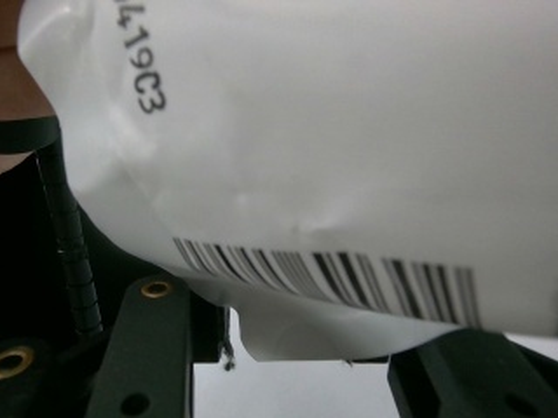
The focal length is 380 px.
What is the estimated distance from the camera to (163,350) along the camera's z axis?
0.192ft

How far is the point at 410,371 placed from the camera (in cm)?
6.6

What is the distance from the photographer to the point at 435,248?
0.043 meters

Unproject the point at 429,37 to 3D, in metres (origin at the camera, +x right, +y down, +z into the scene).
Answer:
(0.014, -0.016, 0.037)

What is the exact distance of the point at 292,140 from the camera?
45 mm

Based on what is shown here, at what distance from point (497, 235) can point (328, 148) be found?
0.064 ft

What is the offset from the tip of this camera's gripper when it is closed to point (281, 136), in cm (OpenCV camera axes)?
(0.2, -1.5, -6.8)

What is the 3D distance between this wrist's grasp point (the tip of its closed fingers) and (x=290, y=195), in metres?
0.066

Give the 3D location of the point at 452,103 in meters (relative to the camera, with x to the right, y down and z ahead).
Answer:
(0.017, -0.010, 0.038)

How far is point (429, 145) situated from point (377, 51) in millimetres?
11

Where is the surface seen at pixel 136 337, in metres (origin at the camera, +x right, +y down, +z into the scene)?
(-0.023, 0.021, 0.061)

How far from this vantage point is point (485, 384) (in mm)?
57

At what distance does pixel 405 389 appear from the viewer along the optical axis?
0.214 feet

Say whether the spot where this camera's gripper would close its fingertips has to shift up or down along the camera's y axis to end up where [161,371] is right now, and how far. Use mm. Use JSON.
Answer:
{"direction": "down", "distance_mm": 18}

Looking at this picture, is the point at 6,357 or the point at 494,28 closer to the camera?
the point at 494,28

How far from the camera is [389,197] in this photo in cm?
4.2

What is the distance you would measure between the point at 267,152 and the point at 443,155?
0.063 feet

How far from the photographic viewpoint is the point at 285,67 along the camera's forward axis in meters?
0.043

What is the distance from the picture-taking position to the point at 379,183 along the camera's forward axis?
42 mm

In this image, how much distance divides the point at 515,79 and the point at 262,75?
25 millimetres

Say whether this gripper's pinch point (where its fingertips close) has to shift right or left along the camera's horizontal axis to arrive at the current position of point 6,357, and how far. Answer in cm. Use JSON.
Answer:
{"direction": "left", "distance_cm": 4.1}
